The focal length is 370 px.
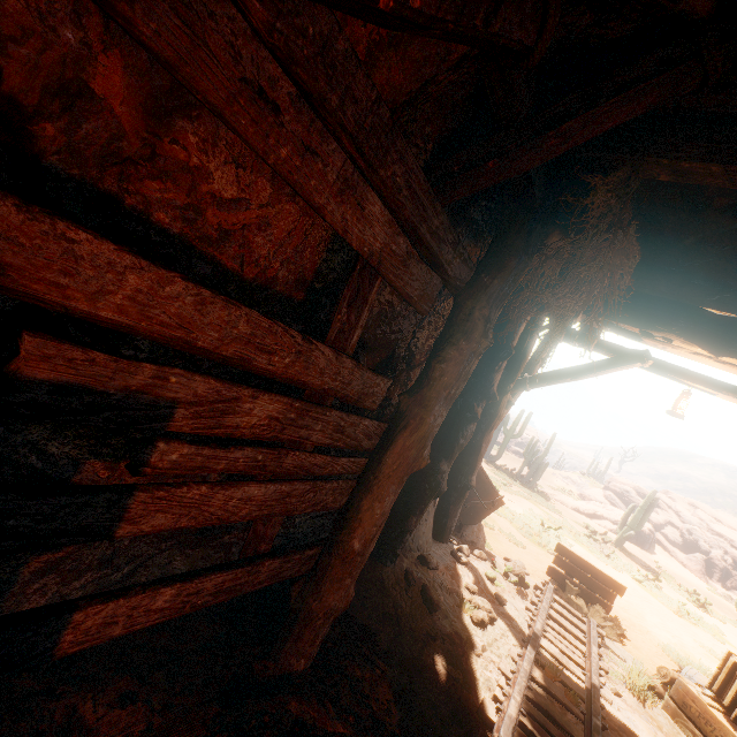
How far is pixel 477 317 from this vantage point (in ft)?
8.34

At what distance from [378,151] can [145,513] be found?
1.75 m

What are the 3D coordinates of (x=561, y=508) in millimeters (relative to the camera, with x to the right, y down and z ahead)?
(11516, 8353, 22000)

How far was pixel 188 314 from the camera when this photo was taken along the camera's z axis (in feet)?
4.06

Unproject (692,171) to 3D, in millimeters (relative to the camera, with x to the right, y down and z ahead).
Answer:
(1709, -1041, 1942)

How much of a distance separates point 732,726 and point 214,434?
272 inches

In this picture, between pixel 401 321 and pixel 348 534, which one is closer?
pixel 348 534

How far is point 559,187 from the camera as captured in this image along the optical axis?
2508 millimetres

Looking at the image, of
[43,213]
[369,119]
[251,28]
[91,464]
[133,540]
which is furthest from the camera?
[133,540]

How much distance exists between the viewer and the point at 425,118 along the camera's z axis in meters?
1.98

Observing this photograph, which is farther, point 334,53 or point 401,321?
point 401,321

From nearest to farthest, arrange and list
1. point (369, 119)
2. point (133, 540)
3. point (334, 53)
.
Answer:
point (334, 53), point (369, 119), point (133, 540)

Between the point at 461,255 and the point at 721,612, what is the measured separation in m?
24.8

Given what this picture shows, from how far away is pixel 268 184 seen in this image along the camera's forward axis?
61.7 inches

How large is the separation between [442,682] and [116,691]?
2.68m

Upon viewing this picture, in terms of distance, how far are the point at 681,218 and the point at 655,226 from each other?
0.63 ft

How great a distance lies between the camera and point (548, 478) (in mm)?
32938

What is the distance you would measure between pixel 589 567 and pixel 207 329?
7939 millimetres

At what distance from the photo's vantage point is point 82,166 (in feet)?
3.86

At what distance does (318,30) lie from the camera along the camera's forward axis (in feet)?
3.82

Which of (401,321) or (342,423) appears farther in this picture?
(401,321)

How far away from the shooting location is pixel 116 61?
108 centimetres

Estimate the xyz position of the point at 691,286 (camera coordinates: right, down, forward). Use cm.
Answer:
(287, -73, 328)
